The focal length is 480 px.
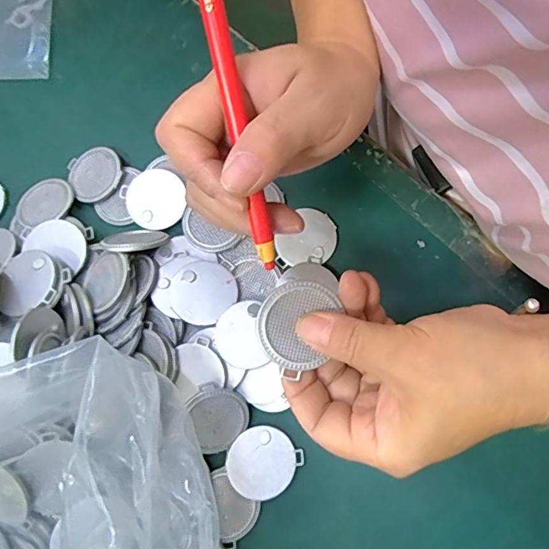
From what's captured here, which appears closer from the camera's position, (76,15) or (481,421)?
(481,421)

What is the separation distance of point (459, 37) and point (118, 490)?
0.24 m

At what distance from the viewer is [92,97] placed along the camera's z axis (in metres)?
0.38

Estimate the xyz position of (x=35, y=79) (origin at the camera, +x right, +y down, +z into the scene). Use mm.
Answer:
(-176, -149, 398)

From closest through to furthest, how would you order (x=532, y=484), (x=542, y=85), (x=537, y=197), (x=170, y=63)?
1. (x=542, y=85)
2. (x=537, y=197)
3. (x=532, y=484)
4. (x=170, y=63)

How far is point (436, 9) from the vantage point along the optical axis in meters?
0.19

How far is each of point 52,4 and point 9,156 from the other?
124mm

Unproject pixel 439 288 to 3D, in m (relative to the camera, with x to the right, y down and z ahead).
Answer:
(0.109, 0.009, 0.302)

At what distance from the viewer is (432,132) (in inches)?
9.34

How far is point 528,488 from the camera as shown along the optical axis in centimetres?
27.3

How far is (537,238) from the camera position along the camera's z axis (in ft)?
0.67

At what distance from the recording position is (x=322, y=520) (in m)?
0.29

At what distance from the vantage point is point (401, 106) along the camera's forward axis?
9.62 inches

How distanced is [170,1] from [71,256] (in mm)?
211

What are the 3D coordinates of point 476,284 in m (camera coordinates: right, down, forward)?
(0.133, 0.007, 0.299)

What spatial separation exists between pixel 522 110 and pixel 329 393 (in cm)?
15.3

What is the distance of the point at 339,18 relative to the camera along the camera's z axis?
24.6 cm

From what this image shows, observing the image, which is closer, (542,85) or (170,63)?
(542,85)

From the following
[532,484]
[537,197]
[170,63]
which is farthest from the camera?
[170,63]

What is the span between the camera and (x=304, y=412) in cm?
22.2

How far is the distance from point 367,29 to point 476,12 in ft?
0.26

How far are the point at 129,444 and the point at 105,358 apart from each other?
4.2 cm

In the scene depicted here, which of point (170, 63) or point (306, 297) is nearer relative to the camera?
point (306, 297)
